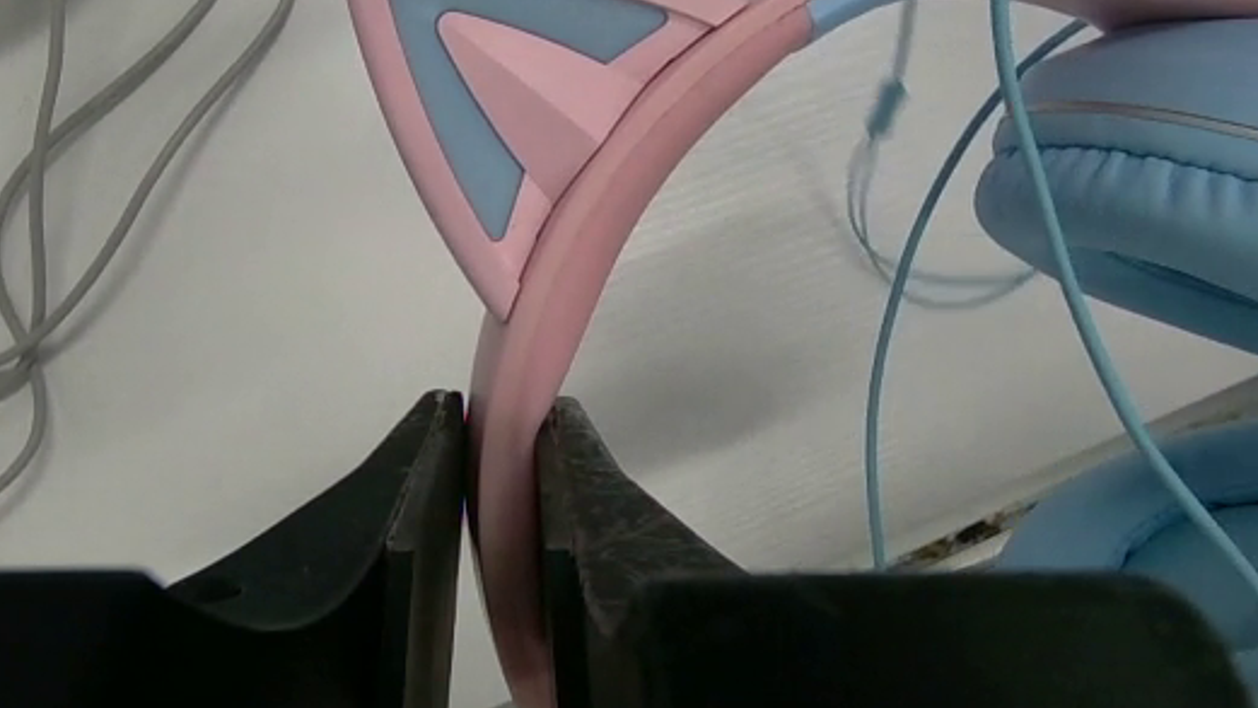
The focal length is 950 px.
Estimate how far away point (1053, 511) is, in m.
0.190
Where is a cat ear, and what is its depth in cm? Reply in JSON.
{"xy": [508, 47], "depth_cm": 11.9}
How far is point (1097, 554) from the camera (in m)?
0.180
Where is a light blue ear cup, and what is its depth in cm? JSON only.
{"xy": [1167, 124], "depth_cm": 13.3}
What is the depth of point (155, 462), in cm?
32.7
